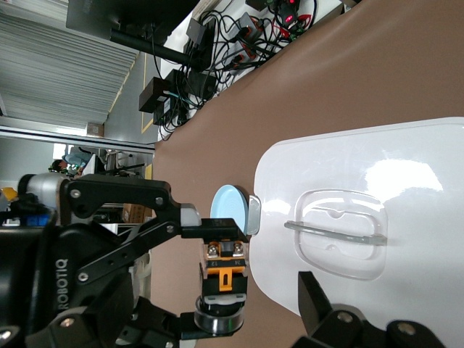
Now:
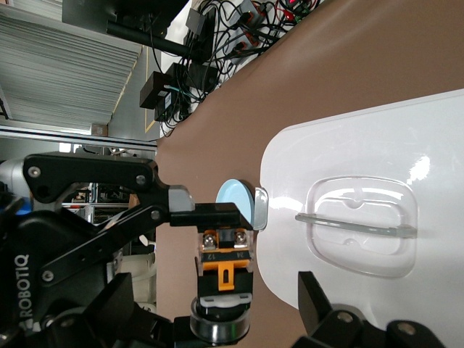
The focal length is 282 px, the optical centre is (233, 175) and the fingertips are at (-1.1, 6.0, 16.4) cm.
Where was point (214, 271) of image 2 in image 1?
[216, 275]
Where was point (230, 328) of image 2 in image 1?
[228, 321]
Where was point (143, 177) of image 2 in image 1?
[161, 198]
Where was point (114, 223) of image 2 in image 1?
[136, 235]
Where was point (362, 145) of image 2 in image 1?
[344, 162]
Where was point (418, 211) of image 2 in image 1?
[388, 222]
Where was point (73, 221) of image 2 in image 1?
[101, 232]
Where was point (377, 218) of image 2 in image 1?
[355, 227]
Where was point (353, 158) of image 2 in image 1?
[336, 173]
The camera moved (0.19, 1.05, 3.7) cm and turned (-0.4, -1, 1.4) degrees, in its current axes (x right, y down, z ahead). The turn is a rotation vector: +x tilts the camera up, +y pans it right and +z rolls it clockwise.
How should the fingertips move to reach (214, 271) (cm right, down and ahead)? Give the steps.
Match in image 1: (216, 275)
Lens distortion: small
With the camera's turn undone = (216, 275) rotated by (0.4, 1, -1.4) degrees = (223, 273)
Shift in x = 223 - 214 = 9 px, too small to triangulate
Estimated depth ≈ 15.3 cm
Right of the camera = (x - centre x) * depth / focal length = (214 - 233) * 15.3 / 282 = -1.0 cm
Down from the camera = (y - centre y) * depth / focal length = (271 - 175) * 15.3 / 282 = 5.2 cm
Offset = (right, down, depth) - fingertips = (-1.0, 5.2, 15.3) - (-1.1, 6.0, 16.4) = (0.1, -0.8, -1.1) cm
Between the fingers? yes
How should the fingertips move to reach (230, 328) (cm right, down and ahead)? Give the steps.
Match in image 1: (228, 321)
Lens distortion: small
With the camera's turn undone = (228, 321) rotated by (0.4, 1, -1.4) degrees = (236, 319)
Shift in y = 319 - 328 = -9 px, too small to triangulate
Estimated depth ≈ 15.7 cm
Right of the camera = (x - centre x) * depth / focal length = (230 - 233) * 15.7 / 282 = -0.2 cm
Down from the camera = (y - centre y) * depth / focal length = (328 - 175) * 15.7 / 282 = 8.5 cm
Offset = (right, down, depth) - fingertips = (-0.2, 8.5, 15.7) - (-1.1, 6.0, 16.4) = (0.9, 2.5, -0.7) cm
Between the fingers? no
